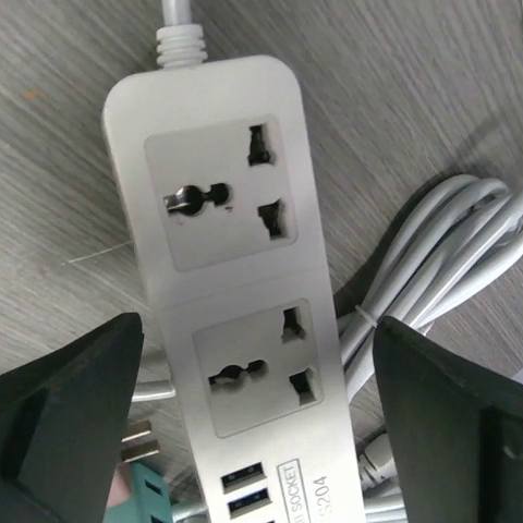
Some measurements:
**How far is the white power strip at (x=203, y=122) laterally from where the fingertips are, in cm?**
1.2 cm to the left

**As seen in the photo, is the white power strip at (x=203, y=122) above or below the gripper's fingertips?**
above

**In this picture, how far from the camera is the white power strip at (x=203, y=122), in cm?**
11.6 cm

